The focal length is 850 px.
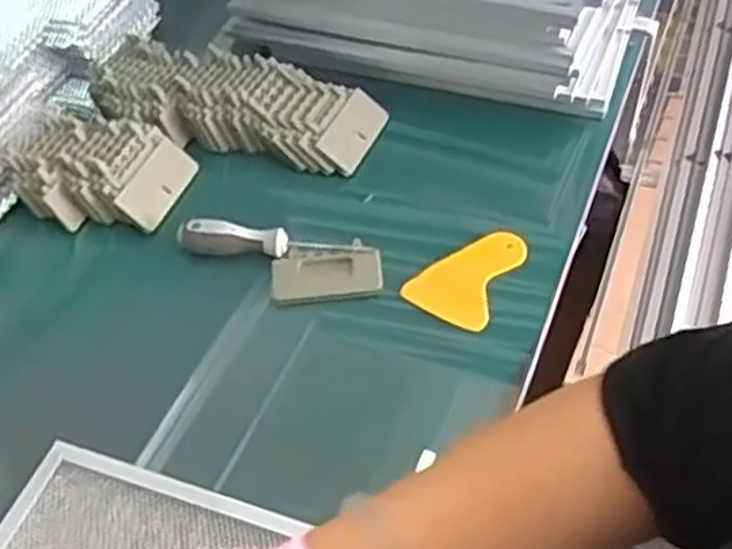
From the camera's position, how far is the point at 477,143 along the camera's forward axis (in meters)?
0.81

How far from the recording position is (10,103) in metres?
0.73

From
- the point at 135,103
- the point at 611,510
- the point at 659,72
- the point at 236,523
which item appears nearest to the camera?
the point at 611,510

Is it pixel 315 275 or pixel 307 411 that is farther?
pixel 307 411

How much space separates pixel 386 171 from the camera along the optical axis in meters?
0.86

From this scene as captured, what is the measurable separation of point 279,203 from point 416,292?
36.6 centimetres

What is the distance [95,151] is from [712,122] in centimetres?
68.5

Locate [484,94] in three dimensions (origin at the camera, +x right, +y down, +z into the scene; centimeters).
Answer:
(11.0, -16.7, 78.3)

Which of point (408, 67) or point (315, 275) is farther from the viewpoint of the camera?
point (408, 67)

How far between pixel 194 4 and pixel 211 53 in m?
0.41

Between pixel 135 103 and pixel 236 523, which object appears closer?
pixel 236 523

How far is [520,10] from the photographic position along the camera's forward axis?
684mm

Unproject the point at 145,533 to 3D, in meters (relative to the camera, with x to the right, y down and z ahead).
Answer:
(-0.139, 0.164, 0.542)

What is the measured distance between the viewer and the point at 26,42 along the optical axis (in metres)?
0.75

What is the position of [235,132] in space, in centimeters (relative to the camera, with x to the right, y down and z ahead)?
(-11.6, -12.7, 76.0)

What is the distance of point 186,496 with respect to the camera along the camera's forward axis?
0.55 meters

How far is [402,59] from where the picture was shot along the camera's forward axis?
2.544 ft

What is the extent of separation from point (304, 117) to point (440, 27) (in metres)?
0.14

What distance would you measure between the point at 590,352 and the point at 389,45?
0.47 metres

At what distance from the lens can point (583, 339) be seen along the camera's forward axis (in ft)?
3.35

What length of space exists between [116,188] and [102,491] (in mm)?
262

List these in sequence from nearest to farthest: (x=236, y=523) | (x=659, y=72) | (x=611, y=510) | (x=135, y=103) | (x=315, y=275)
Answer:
(x=611, y=510) → (x=236, y=523) → (x=315, y=275) → (x=135, y=103) → (x=659, y=72)

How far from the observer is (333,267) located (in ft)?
2.22
